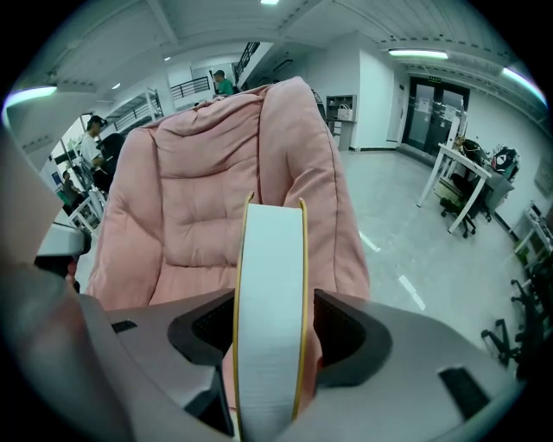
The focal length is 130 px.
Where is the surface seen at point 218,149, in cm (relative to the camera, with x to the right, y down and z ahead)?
(-16.2, -21.1, 31.5)

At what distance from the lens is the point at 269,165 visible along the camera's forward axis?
272mm

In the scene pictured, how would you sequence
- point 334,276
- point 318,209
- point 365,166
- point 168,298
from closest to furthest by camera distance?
point 334,276 < point 318,209 < point 168,298 < point 365,166

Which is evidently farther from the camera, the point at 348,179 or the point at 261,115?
the point at 348,179

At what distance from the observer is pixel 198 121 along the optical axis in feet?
0.912

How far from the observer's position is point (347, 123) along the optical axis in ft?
7.216

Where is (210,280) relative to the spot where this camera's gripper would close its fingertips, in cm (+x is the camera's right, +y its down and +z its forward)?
(-18.5, 10.9, 23.4)

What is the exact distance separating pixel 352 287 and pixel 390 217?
1.383 m

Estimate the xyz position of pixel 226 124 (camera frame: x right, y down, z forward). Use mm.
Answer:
(-135, -276, 292)

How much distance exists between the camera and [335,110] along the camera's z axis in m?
2.343

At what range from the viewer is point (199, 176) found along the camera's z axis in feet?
1.167

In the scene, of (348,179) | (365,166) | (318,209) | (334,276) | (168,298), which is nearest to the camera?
(334,276)

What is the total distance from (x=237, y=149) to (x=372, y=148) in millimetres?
4020

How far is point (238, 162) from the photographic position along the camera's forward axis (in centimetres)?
33.1

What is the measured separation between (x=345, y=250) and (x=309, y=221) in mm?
61

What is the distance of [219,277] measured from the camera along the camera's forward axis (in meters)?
0.349

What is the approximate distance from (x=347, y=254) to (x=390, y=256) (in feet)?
3.248

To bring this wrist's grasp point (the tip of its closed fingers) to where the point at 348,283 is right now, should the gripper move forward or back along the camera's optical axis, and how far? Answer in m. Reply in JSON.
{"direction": "forward", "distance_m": 0.033}

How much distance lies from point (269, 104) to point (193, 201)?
1.137ft

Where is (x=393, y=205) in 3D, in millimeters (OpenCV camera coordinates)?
(1328, -233, 1173)

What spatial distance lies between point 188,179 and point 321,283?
44.2cm

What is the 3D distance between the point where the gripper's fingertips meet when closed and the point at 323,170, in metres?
0.175

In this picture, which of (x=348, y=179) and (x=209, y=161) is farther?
(x=348, y=179)

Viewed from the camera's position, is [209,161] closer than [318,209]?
No

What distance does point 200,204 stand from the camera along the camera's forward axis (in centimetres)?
35.8

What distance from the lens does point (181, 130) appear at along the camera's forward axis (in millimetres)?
285

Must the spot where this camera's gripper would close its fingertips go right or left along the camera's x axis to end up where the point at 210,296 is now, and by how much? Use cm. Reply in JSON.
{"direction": "left", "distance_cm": 4.1}
